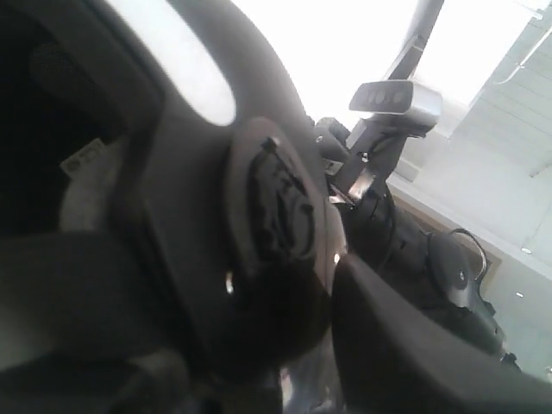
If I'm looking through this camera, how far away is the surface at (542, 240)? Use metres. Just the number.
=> 4.22
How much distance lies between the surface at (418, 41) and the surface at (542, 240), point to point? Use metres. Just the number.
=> 2.53
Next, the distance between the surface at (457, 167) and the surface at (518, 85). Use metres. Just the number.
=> 1.08
